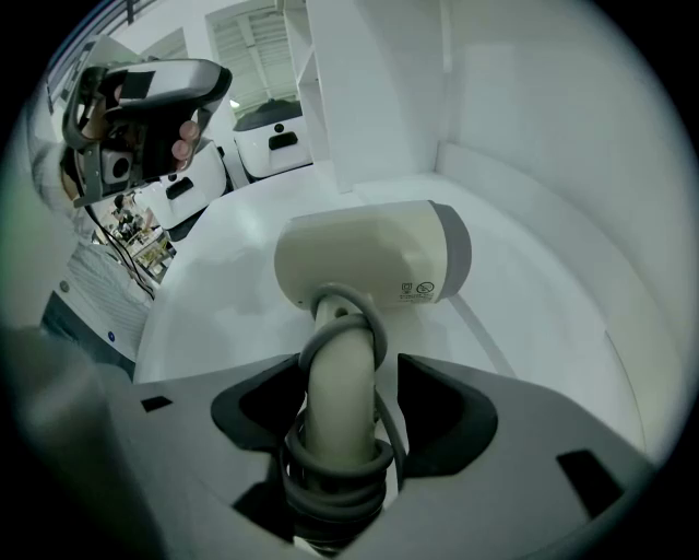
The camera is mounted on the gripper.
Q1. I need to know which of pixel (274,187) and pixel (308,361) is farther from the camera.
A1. pixel (274,187)

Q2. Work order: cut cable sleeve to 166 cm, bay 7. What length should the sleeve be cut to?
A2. 166 cm

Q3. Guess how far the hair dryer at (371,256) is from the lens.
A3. 3.6 inches

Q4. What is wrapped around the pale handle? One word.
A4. cord

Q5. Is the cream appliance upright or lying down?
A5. lying down

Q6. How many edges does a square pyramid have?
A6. eight edges

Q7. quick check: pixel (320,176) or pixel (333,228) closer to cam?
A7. pixel (333,228)

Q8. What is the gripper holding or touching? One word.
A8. hairdryer

